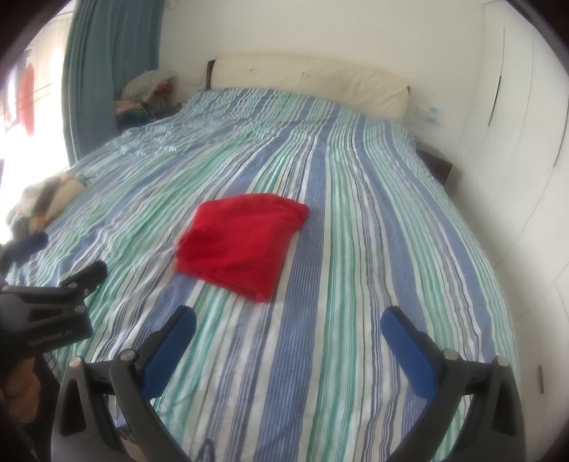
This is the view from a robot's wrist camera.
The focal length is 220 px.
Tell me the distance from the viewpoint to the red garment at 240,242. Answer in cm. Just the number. 37.1
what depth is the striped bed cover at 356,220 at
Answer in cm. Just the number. 48.7
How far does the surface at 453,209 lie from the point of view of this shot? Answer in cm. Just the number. 61.5
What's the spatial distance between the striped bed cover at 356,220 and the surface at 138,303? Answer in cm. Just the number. 47.0
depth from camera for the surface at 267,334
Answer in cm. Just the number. 28.6
